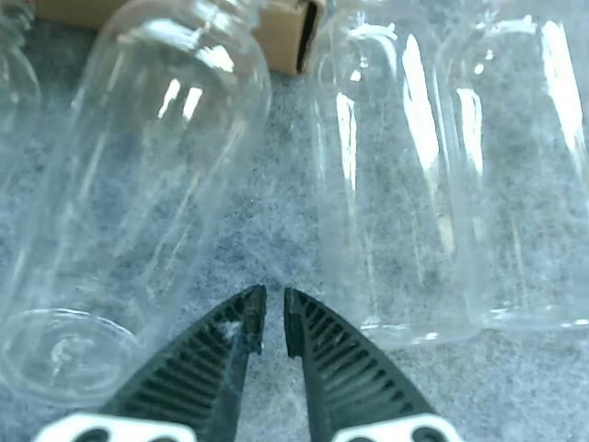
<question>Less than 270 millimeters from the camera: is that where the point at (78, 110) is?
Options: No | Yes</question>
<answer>Yes</answer>
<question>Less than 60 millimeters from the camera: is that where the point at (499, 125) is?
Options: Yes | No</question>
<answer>No</answer>
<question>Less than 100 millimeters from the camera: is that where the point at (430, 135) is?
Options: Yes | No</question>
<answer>No</answer>
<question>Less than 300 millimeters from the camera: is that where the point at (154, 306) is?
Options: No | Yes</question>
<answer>Yes</answer>
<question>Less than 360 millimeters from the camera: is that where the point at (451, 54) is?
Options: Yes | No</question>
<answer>Yes</answer>
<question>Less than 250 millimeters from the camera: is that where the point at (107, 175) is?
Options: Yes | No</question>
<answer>Yes</answer>
